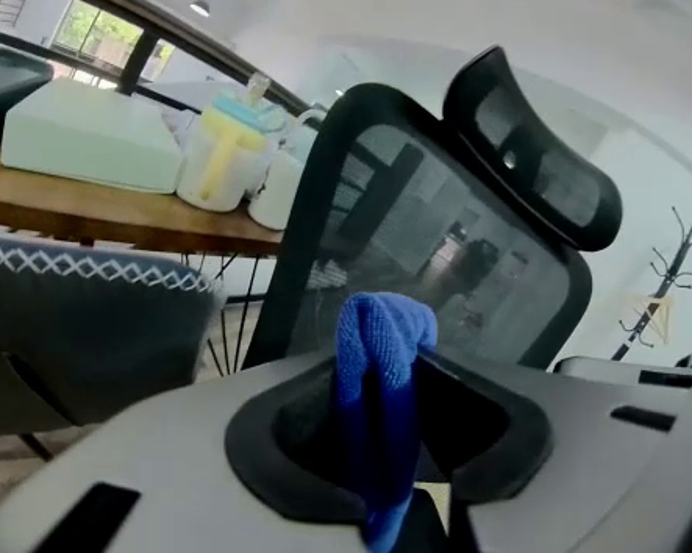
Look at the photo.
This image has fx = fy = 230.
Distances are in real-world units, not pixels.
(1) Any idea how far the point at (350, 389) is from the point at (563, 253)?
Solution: 16.3 inches.
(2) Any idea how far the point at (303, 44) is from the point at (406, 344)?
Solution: 166.9 inches.
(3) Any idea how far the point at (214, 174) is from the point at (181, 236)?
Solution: 3.6 inches.
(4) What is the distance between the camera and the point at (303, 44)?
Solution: 98.6 inches.
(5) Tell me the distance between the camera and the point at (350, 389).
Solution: 3.5 inches.
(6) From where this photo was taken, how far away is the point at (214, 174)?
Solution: 11.0 inches.
